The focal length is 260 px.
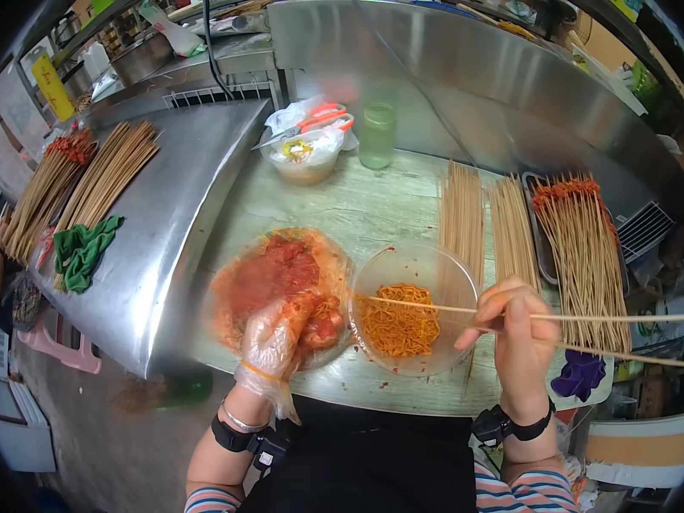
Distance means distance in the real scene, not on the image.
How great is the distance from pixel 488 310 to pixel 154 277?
1.395ft

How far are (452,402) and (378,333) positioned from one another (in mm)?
180

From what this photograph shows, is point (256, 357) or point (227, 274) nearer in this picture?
point (256, 357)

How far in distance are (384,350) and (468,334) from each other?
7.22 inches

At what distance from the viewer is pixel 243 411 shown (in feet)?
0.76

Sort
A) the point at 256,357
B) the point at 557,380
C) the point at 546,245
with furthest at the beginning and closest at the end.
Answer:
the point at 546,245
the point at 557,380
the point at 256,357

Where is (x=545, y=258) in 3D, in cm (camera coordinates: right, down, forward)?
(45.9, 0.3, 46.0)

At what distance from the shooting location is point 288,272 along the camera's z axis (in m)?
0.40

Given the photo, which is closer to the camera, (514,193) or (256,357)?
(256,357)

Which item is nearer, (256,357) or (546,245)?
(256,357)

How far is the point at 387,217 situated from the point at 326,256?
0.17 metres

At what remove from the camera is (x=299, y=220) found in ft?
1.63

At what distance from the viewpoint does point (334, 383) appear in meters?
0.38

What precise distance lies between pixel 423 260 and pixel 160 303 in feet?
1.45

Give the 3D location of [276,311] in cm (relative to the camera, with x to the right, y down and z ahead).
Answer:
(-6.8, 5.7, 26.3)

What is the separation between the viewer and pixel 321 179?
51.9 centimetres

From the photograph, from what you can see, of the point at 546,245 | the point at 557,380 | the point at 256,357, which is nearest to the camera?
the point at 256,357

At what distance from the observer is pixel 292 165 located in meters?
0.48

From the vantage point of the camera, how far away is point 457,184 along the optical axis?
0.52 metres

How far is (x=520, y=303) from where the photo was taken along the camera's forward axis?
154 millimetres

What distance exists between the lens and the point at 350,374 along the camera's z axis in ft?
1.26

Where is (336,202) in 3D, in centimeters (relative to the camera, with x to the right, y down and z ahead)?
(-1.0, -10.7, 51.2)

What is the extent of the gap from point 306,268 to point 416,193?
28.3 centimetres
